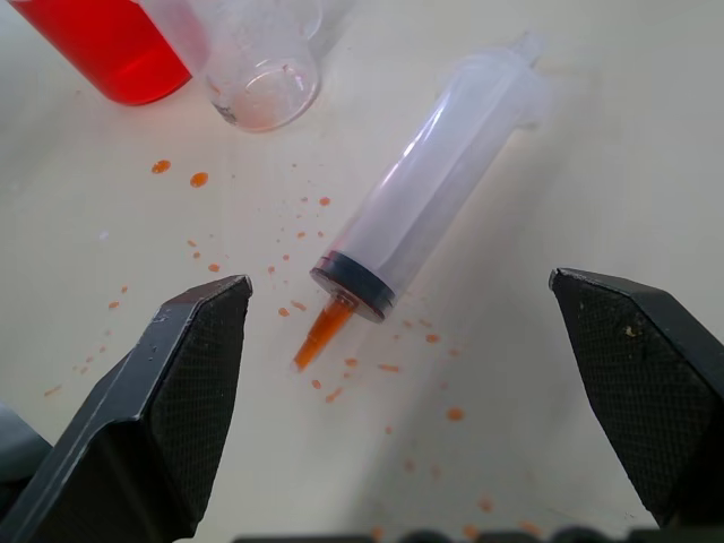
> Pick the nearer of pixel (488, 242) and pixel (239, 128).
A) pixel (488, 242)
B) pixel (239, 128)
A
> Pick the nearer of pixel (658, 440) and pixel (322, 59).
A) pixel (658, 440)
B) pixel (322, 59)
A
> Pick the nearer of pixel (129, 119) and pixel (388, 344).
A) pixel (129, 119)
B) pixel (388, 344)
B
> Length of the straight line joining pixel (388, 344) and pixel (658, 440)?
A) 82 millimetres
B) 121 millimetres
B
> distance from camera to pixel (584, 346)?
A) 54 millimetres
B) 19 millimetres
C) 89 millimetres
D) 32 millimetres
C
